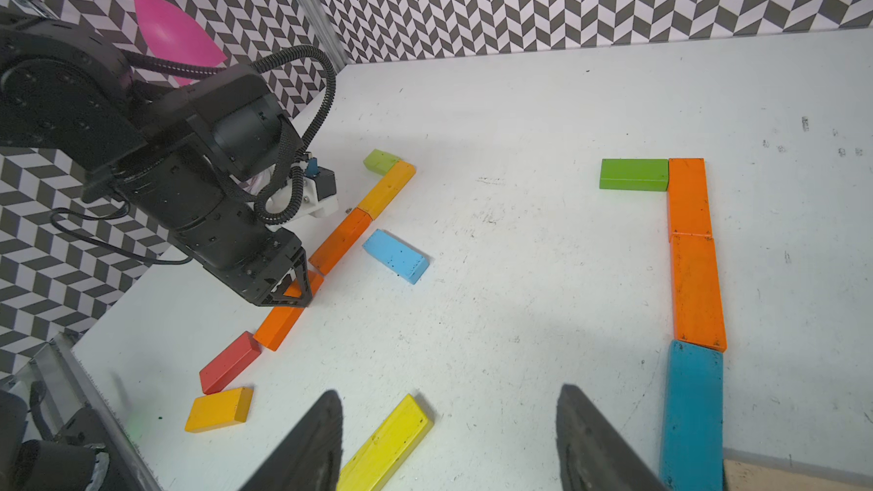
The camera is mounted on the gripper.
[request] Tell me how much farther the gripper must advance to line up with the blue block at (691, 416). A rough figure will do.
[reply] 0.07 metres along the approach axis.
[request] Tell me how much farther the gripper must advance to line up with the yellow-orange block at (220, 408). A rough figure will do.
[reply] 0.14 metres along the approach axis.
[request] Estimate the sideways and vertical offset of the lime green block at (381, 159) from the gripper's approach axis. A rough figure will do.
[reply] It's 0.07 metres left and 0.06 metres down.
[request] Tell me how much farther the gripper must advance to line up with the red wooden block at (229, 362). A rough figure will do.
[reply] 0.18 metres along the approach axis.
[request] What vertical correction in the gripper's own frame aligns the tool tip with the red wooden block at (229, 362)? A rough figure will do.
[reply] The gripper should go 0.20 metres down.
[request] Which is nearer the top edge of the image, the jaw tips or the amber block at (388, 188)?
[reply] The amber block at (388, 188) is nearer the top of the image than the jaw tips.
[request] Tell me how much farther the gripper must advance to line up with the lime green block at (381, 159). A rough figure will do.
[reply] 0.41 metres along the approach axis.
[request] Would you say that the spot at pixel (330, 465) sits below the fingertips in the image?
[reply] Yes.
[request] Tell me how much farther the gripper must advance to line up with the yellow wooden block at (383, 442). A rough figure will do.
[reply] 0.09 metres along the approach axis.
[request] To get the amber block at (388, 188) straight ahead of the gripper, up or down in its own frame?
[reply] Shift down.
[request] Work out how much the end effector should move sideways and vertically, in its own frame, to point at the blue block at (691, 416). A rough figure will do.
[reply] Move 0.16 metres right and 0.11 metres down.
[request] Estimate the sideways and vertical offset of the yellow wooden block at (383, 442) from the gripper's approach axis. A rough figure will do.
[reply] You'd move 0.04 metres left and 0.17 metres down.
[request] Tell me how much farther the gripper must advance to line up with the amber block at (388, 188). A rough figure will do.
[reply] 0.35 metres along the approach axis.
